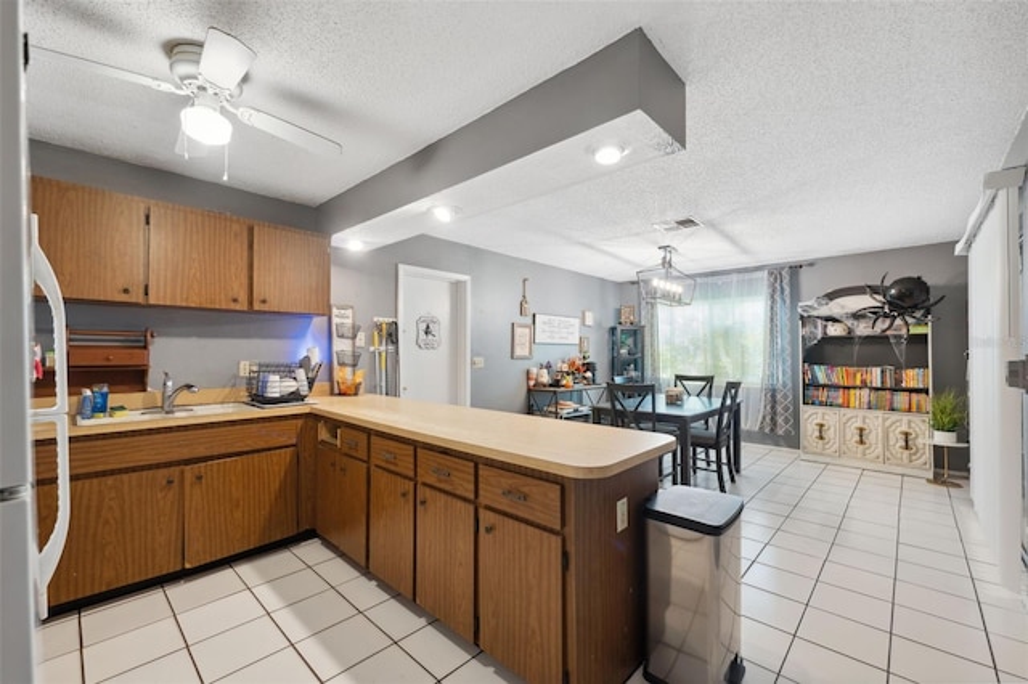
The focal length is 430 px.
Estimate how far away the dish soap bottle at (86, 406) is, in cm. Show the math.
Opposite edges: (85, 388), (84, 420)
Actual size ~ 17.7 cm
Size in pixels = sqrt((85 - 84)**2 + (420 - 388)**2) = 32 px
Distance = focal length * actual size / size in pixels = 430 * 17.7 / 32 = 237.8 cm
